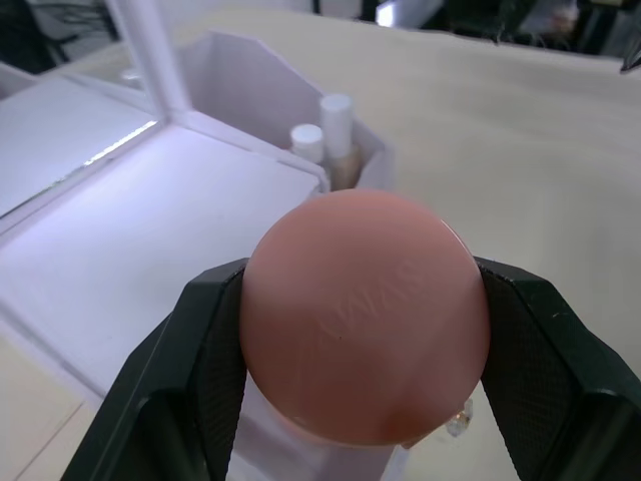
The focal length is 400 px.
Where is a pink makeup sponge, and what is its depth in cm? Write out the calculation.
Location: (366, 323)
Opposite edges: (365, 190), (365, 445)
Size in the image = 445 − 190 = 255 px
Physical size ≈ 5.2 cm
Distance = focal length × physical size / size in the image = 400 × 5.2 / 255 = 8.2 cm
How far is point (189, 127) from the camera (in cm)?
27.4
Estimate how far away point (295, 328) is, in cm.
7.7
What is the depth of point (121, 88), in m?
0.278
